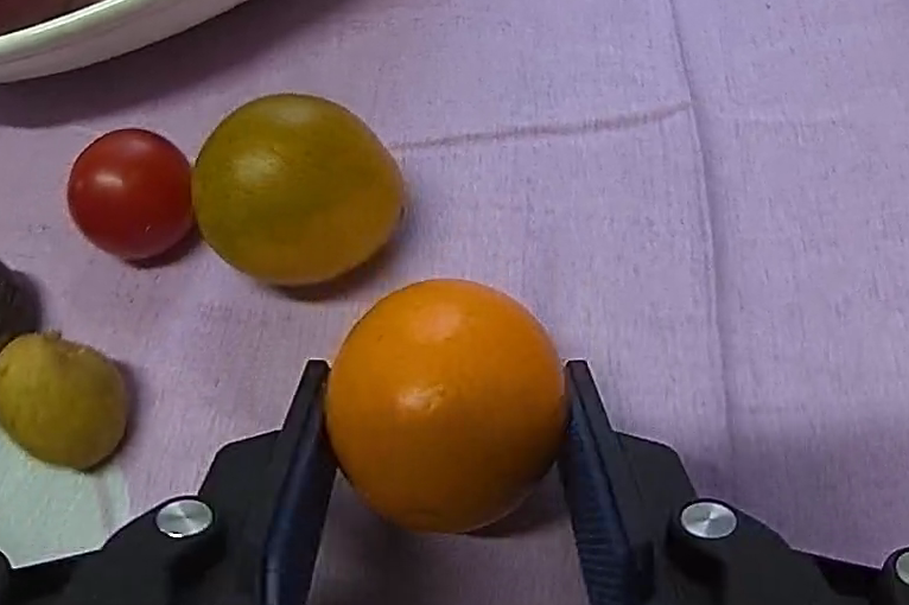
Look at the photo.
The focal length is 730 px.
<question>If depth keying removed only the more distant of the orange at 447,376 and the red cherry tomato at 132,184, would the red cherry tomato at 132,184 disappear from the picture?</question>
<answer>Yes</answer>
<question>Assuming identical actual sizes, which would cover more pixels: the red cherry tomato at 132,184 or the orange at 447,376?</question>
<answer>The orange</answer>
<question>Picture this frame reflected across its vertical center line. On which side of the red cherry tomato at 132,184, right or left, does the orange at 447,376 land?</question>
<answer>Left</answer>
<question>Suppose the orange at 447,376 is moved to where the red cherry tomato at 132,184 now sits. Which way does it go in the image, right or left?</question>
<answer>Left</answer>
